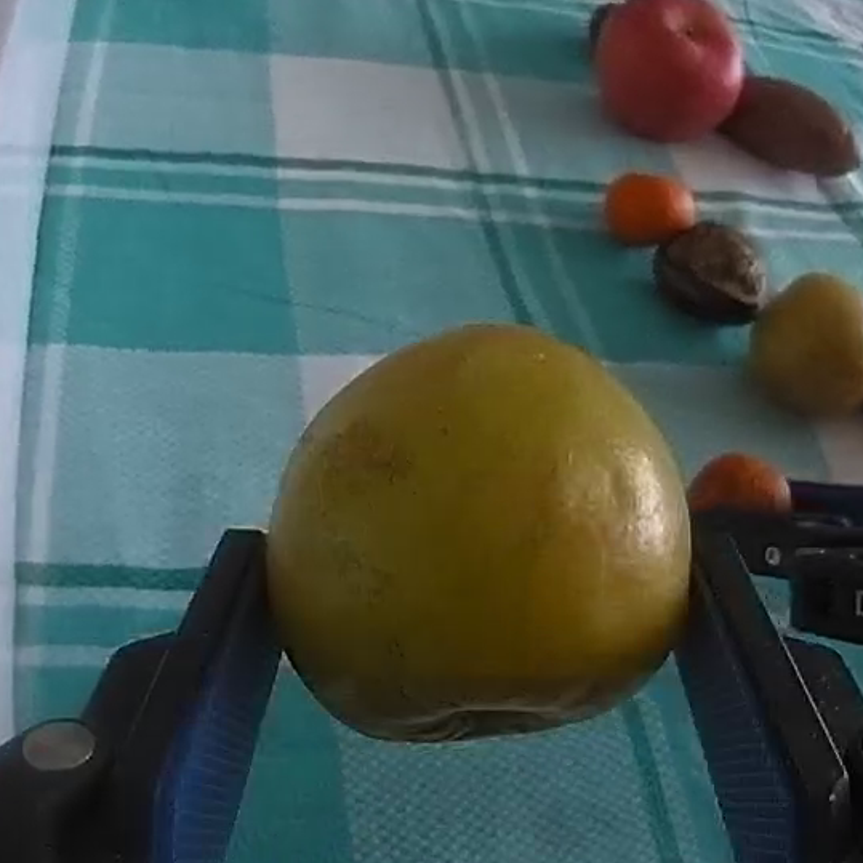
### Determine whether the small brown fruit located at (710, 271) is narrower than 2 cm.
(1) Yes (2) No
2

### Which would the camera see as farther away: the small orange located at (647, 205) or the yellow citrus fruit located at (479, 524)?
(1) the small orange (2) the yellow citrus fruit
1

